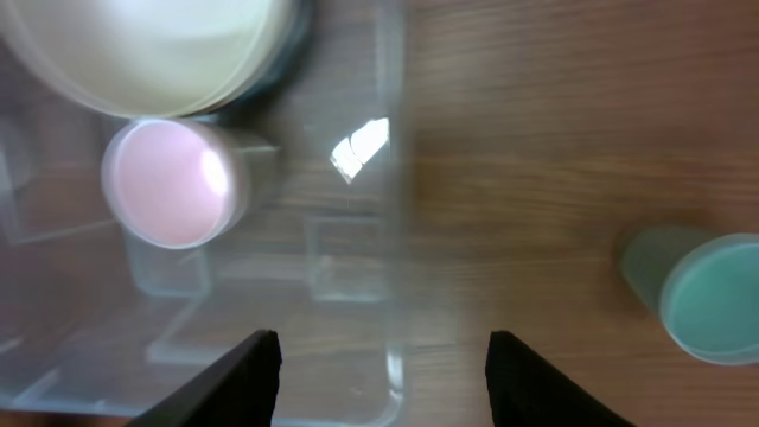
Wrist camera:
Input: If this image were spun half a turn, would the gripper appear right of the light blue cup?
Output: Yes.
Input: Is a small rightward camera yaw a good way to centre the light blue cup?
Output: Yes.
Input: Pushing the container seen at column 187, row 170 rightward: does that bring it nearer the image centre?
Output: Yes.
